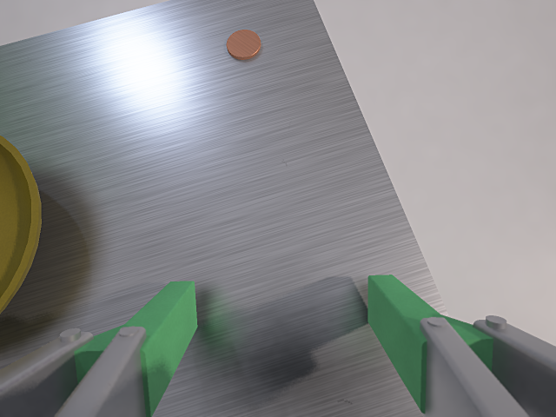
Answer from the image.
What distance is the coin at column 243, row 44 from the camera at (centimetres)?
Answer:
That's 18.0 centimetres.
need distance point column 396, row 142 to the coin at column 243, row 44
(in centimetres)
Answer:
That's roughly 9.7 centimetres.
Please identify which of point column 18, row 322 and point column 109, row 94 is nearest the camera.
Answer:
Pretty sure it's point column 18, row 322.
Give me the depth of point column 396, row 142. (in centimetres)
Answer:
Depth: 16.2 centimetres.
